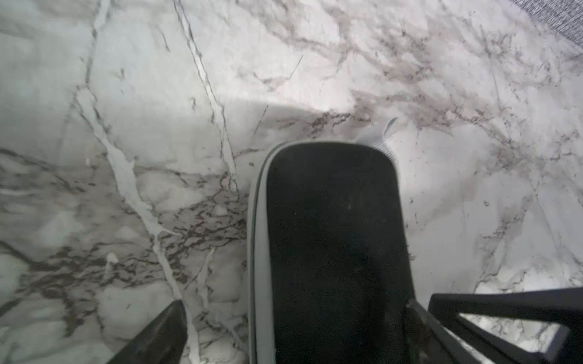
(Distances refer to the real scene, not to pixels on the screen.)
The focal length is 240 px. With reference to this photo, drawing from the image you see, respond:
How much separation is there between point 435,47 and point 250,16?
19.2 centimetres

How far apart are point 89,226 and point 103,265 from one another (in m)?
0.017

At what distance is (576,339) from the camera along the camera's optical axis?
12.2cm

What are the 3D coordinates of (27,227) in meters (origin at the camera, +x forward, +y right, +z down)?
(0.094, -0.103, 0.016)

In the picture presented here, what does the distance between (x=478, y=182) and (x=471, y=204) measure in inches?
1.00

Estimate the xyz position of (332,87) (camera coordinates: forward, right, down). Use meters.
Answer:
(0.173, 0.030, -0.063)

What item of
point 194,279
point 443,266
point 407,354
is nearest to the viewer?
point 407,354

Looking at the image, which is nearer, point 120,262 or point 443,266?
point 120,262

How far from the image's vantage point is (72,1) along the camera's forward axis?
0.367ft

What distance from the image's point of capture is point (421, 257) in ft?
0.597

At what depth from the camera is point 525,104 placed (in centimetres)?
30.7

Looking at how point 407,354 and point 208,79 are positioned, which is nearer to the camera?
point 407,354

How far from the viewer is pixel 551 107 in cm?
34.1

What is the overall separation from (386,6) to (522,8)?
1.026 feet

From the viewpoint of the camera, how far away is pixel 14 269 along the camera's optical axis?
0.299 ft

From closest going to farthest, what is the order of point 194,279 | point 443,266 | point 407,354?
1. point 407,354
2. point 194,279
3. point 443,266

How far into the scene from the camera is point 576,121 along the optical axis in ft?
1.224

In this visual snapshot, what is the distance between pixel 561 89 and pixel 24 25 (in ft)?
1.962

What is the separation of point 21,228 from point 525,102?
1.539 ft

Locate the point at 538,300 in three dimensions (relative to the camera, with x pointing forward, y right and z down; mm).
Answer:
(129, 128, 57)

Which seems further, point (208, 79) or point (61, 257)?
point (208, 79)

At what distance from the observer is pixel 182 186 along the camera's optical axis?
0.120 meters

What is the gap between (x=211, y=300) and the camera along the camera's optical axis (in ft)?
0.385
